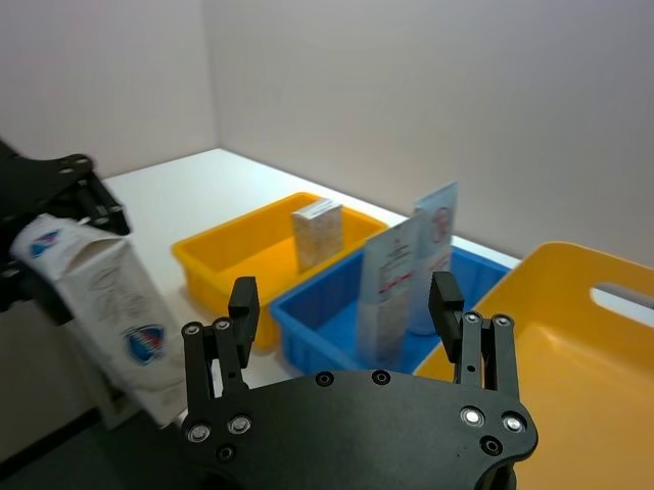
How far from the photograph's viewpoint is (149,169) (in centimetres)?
92.7

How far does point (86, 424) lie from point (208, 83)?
1016 mm

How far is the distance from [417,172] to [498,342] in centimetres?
54.4

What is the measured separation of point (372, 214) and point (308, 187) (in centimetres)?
17.6

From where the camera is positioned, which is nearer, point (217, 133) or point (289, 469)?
point (289, 469)

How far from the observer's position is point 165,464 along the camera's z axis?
104.3 cm

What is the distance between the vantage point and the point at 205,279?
47.1cm

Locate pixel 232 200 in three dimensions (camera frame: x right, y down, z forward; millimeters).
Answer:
(-192, -86, 801)

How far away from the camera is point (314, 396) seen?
0.11 m

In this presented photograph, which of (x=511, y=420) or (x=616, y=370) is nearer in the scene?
(x=511, y=420)

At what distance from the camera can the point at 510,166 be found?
0.54 m

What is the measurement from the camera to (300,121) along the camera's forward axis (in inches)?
32.06

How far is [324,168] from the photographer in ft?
2.68

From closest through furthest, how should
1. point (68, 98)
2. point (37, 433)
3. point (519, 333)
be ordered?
point (519, 333) < point (68, 98) < point (37, 433)

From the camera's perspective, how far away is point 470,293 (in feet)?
1.67

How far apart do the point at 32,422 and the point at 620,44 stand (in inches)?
55.83

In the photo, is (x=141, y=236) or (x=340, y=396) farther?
(x=141, y=236)

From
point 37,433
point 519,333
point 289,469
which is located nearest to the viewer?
point 289,469

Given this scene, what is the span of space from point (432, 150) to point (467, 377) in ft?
1.76

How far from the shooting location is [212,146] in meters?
1.09

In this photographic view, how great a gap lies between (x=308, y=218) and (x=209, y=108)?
69.1cm

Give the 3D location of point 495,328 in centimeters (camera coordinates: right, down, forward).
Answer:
(6.3, 3.2, 15.1)

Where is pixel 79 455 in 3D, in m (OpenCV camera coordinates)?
(-0.668, 0.570, 1.065)
